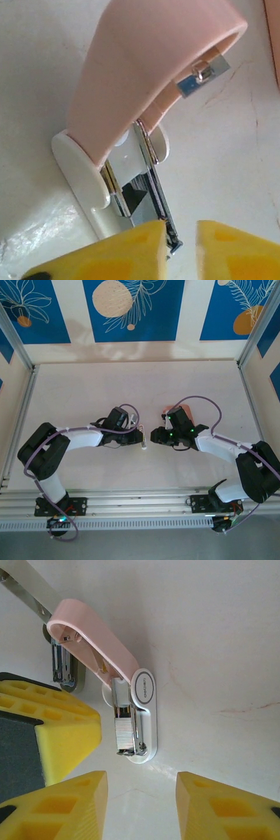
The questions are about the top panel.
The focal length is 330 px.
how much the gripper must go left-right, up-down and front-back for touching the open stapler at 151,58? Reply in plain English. Estimate: 0.2 in left, 2.3 in up and 0.9 in back.
